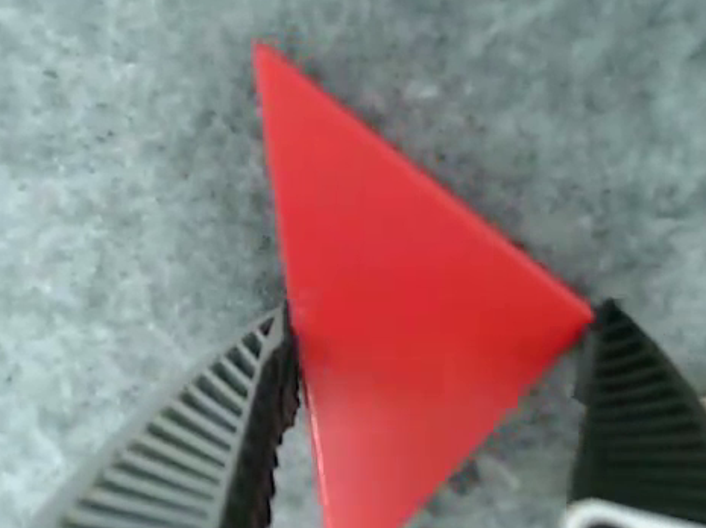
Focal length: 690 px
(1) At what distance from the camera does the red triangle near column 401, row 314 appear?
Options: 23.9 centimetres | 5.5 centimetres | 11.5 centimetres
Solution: 11.5 centimetres
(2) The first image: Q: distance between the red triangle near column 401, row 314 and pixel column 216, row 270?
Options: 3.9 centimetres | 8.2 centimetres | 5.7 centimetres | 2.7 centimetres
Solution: 3.9 centimetres
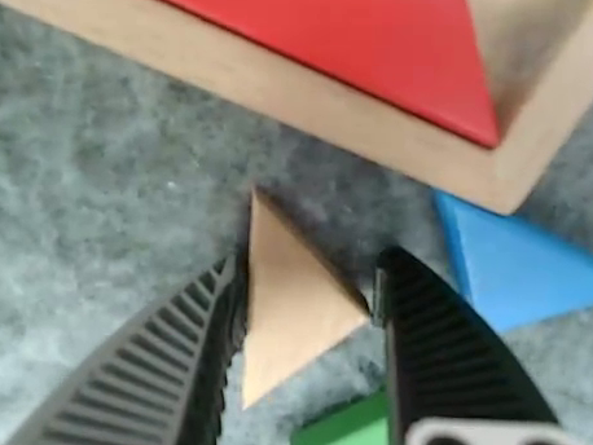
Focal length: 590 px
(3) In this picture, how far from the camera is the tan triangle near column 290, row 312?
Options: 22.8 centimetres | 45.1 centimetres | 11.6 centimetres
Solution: 11.6 centimetres
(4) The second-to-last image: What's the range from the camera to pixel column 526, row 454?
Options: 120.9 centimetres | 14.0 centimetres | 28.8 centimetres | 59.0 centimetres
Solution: 14.0 centimetres
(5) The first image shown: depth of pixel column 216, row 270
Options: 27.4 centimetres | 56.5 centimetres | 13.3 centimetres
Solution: 13.3 centimetres
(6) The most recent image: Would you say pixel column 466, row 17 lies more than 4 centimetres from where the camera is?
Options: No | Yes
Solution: Yes
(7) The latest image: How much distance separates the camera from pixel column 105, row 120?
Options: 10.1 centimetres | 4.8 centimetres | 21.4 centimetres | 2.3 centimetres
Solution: 10.1 centimetres
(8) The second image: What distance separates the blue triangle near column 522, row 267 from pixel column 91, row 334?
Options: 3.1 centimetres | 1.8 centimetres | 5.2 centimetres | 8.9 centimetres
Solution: 8.9 centimetres
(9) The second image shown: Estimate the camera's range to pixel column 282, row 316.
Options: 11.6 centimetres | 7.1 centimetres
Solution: 11.6 centimetres
